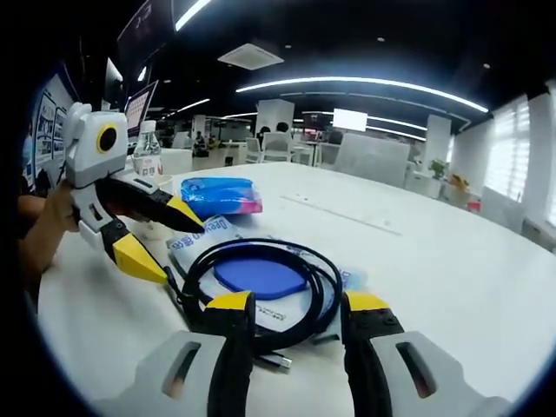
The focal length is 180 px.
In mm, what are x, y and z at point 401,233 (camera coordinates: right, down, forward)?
(214, 44, 328)

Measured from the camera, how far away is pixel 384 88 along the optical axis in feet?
10.71

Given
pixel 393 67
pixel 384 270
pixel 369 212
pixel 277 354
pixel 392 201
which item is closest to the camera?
pixel 277 354

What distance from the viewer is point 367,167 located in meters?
1.02

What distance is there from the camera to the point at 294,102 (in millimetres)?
4560

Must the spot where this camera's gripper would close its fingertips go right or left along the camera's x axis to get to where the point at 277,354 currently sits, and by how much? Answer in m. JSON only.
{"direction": "left", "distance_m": 0.024}

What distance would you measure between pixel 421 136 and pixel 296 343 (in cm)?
568.2

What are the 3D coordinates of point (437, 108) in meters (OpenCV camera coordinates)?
(3.681, -2.685, 3.159)

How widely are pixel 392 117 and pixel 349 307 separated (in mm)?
5394

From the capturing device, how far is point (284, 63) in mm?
2812

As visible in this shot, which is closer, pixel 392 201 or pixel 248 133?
pixel 392 201

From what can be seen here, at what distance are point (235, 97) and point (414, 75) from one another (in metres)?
4.48

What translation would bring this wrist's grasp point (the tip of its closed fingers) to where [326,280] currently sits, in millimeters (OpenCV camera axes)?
(20, 14, 48)

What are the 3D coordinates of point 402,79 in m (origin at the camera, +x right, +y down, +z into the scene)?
(2.071, -2.558, 2.439)

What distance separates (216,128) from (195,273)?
17.748 ft

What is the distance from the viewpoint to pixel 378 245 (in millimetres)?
276

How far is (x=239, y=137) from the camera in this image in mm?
4698

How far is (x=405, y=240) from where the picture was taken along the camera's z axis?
0.984ft

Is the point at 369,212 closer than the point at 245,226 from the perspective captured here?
No

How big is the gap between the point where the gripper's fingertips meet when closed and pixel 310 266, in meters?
0.06

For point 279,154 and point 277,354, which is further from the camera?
point 279,154

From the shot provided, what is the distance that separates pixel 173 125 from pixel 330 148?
4.78 meters

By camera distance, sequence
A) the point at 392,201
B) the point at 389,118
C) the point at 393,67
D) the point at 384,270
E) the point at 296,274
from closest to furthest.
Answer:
1. the point at 296,274
2. the point at 384,270
3. the point at 392,201
4. the point at 393,67
5. the point at 389,118

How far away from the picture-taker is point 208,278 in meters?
0.15

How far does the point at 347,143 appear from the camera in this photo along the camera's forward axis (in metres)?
1.10

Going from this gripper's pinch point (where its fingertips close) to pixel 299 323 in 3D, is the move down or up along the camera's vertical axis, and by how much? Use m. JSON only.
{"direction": "down", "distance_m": 0.029}

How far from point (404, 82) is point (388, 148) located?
10.222 feet
